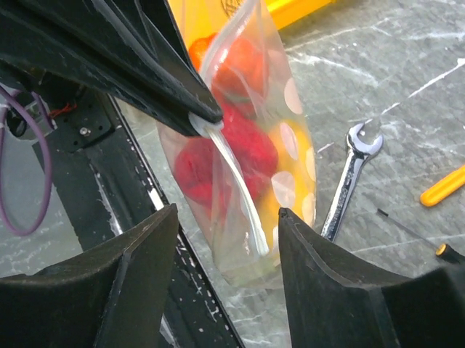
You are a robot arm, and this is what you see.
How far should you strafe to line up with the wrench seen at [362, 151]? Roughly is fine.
Roughly 15 centimetres right for the wrench seen at [362, 151].
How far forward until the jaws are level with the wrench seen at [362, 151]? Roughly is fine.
About 18 centimetres, forward only.
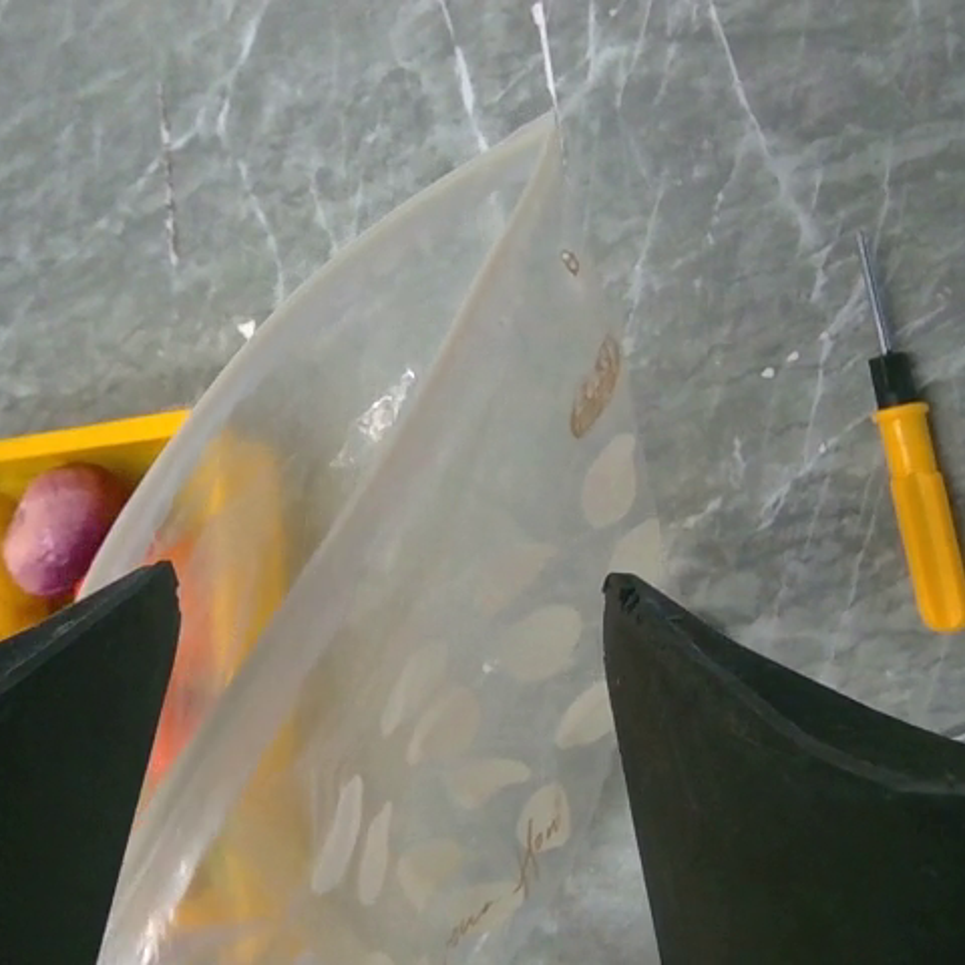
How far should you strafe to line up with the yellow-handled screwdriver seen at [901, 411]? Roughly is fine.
Roughly 17 centimetres right for the yellow-handled screwdriver seen at [901, 411].
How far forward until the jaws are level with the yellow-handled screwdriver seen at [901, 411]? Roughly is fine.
About 13 centimetres, forward only.
